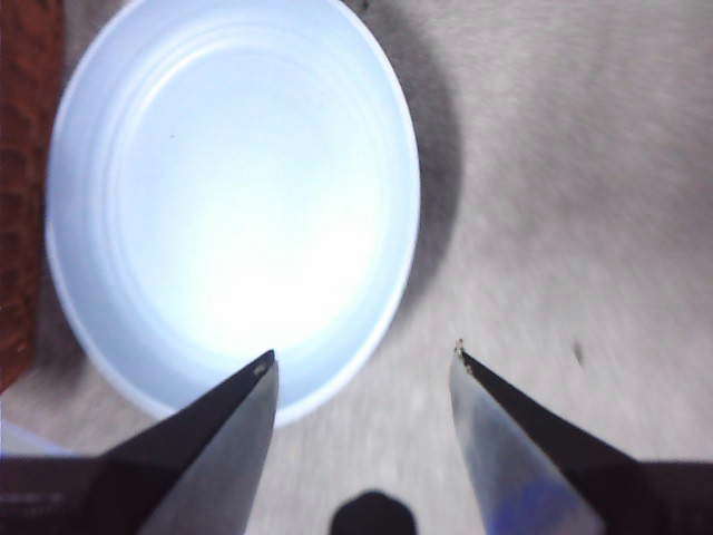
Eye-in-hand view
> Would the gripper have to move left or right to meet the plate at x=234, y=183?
Pretty sure it's left.
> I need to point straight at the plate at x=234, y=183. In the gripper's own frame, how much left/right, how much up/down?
It's 0.065 m to the left and 0.020 m up.
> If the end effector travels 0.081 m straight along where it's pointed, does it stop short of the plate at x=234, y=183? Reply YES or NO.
YES
